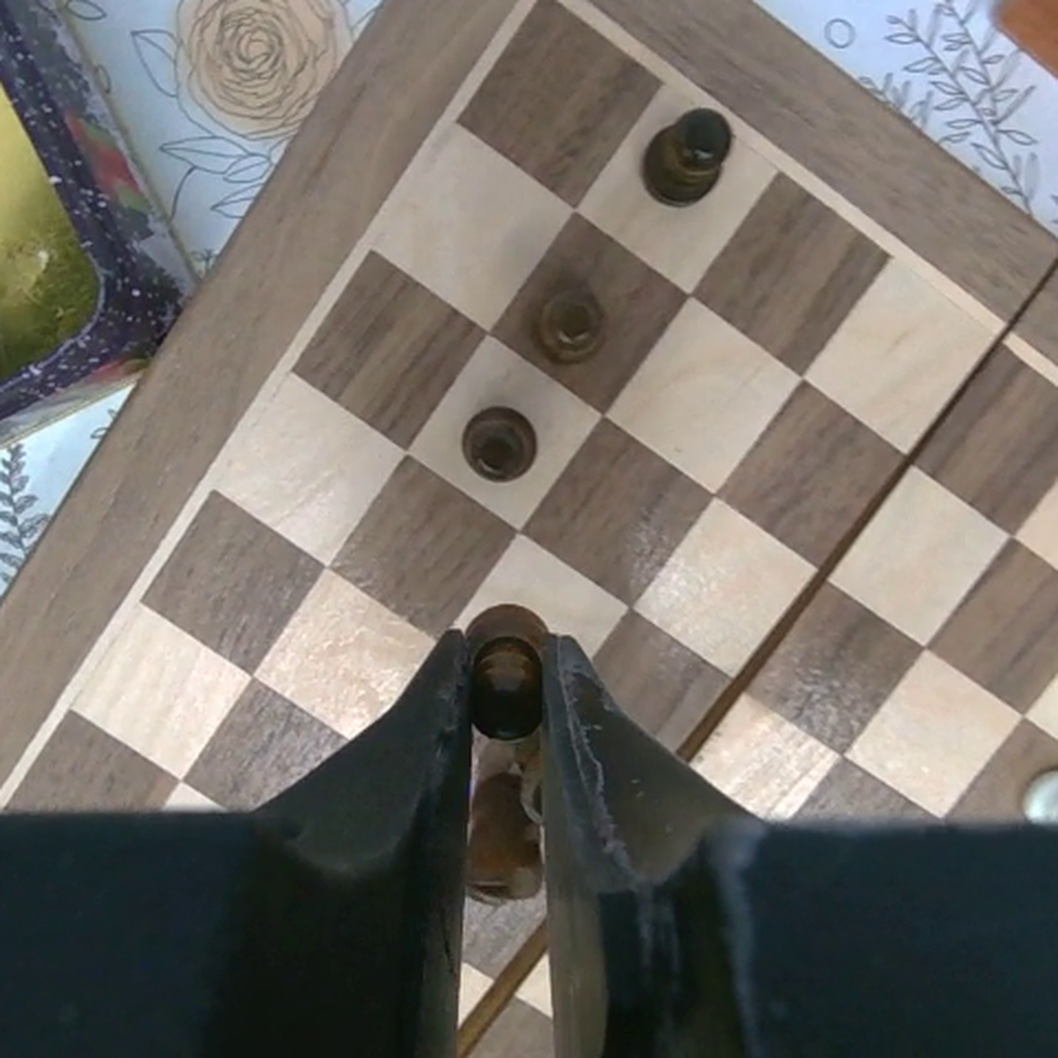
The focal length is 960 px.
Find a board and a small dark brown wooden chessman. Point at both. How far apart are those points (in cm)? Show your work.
Board: pixel (893, 450), depth ≈ 20.4 cm
Small dark brown wooden chessman: pixel (684, 155), depth ≈ 17.0 cm
Offset across the image ≈ 7.1 cm
Depth offset = 20.4 − 17.0 = 3.4 cm
Distance = √(offset across the image² + depth offset²) = √(7.1² + 3.4²) = 7.9 cm
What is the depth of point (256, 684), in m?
0.213
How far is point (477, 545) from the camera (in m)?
0.207
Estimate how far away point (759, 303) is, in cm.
19.9
